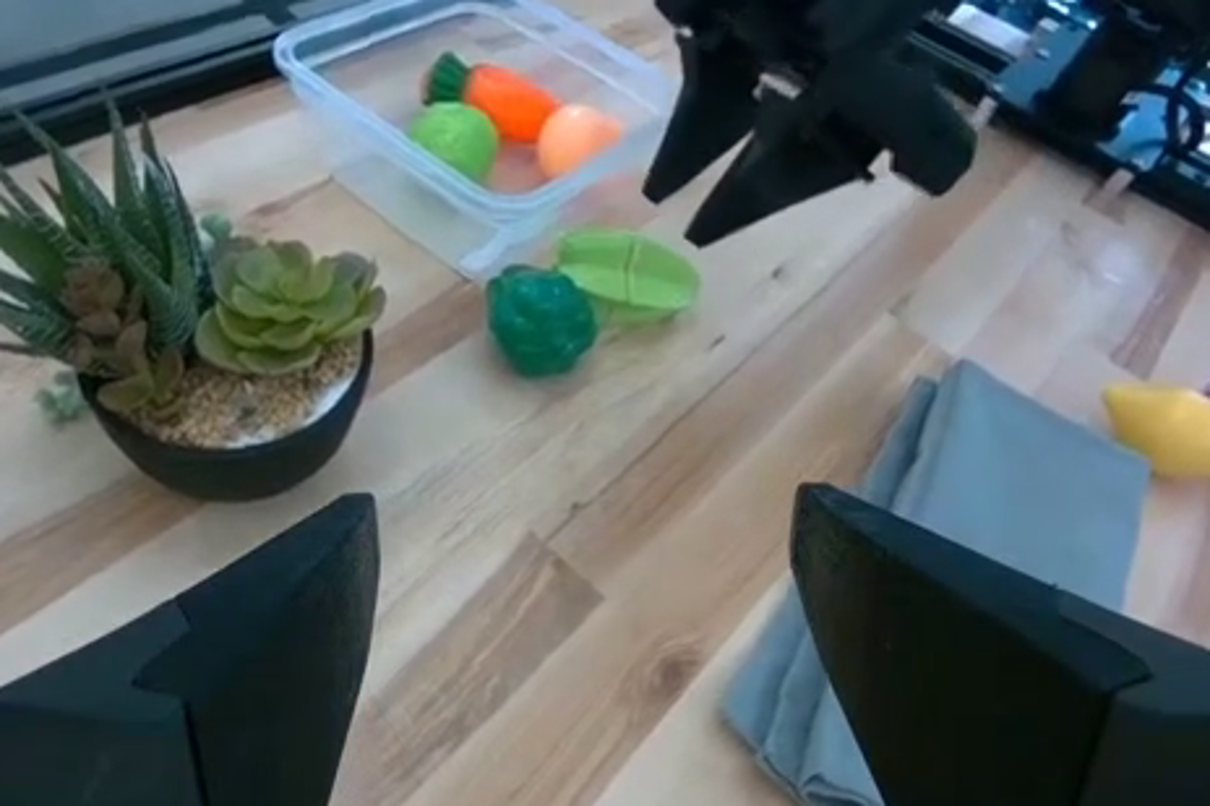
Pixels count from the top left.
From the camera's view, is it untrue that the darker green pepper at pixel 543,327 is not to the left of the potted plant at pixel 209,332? no
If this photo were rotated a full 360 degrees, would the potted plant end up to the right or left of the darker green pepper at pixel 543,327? left
